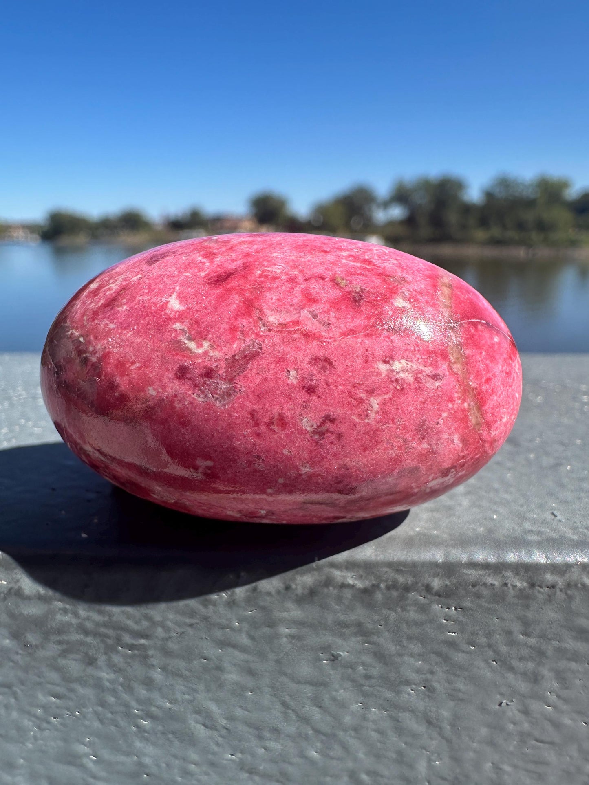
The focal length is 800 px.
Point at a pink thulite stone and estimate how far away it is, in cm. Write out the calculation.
Position in the image: (281, 379)
Opposite edges: (42, 371), (521, 387)
Size in pixels = √((521 − 42)² + (387 − 371)²) = 479 px
Physical size ≈ 6.3 cm
Depth = focal length × physical size ÷ size in pixels = 800 × 6.3 ÷ 479 = 10.5 cm
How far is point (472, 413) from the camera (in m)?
0.106
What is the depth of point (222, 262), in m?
0.106
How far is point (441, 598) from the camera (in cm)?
10.6
